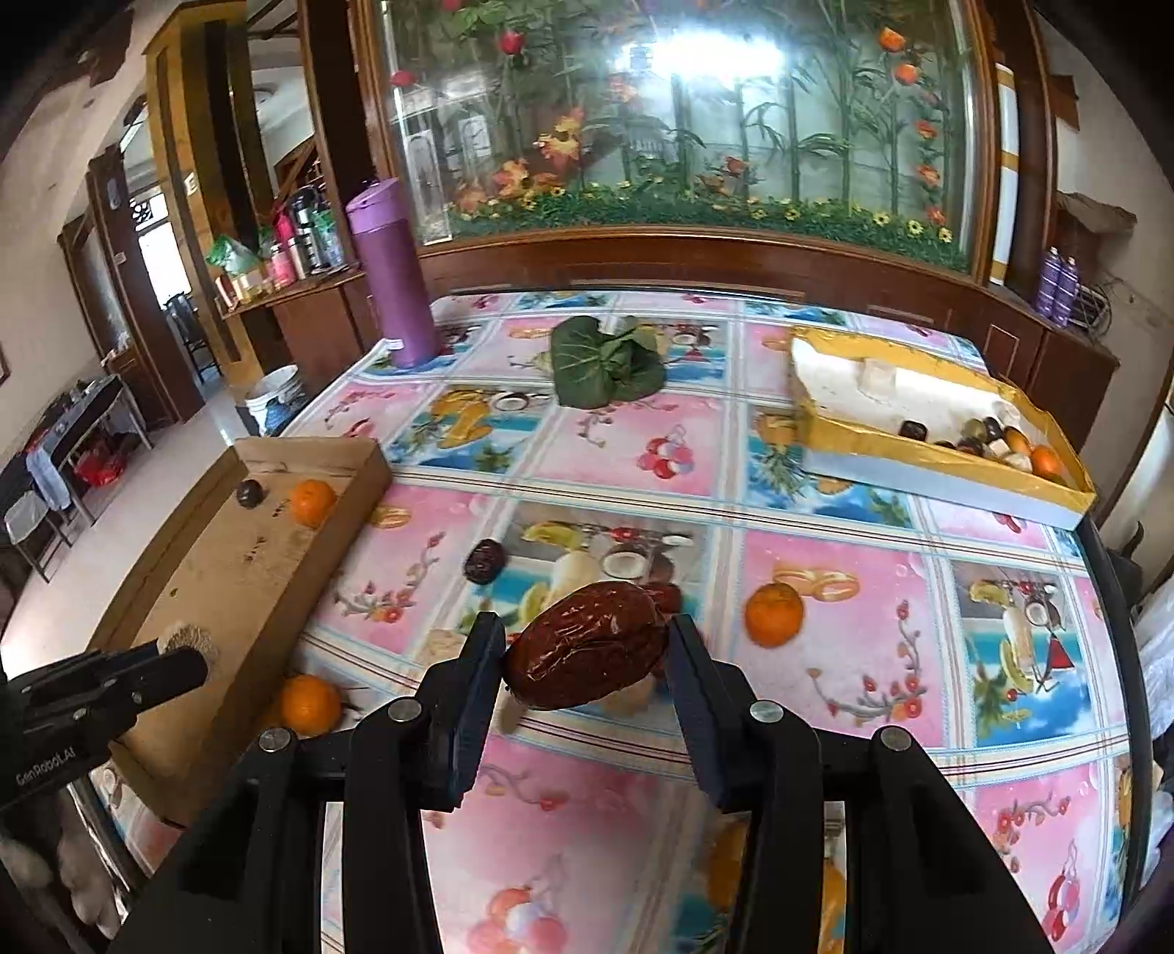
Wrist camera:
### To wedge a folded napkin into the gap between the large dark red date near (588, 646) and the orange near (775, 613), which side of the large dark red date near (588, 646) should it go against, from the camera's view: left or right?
right

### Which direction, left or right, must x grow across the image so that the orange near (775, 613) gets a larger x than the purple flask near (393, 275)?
right

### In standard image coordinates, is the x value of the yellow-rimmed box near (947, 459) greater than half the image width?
yes

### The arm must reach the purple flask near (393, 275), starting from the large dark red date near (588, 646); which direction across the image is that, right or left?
left

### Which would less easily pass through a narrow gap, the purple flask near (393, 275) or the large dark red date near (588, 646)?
the purple flask

